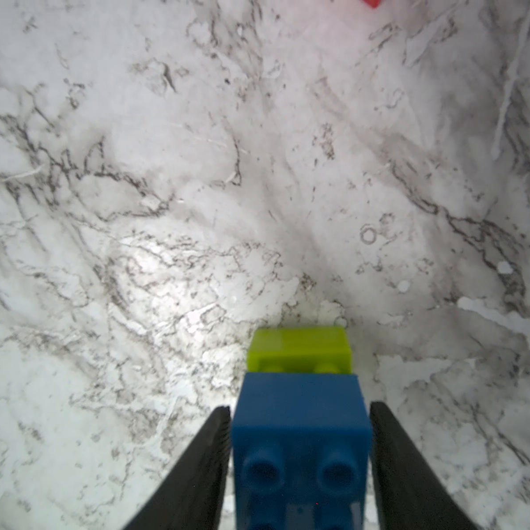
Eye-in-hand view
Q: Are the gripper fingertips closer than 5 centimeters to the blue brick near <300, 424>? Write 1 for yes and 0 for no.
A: 1
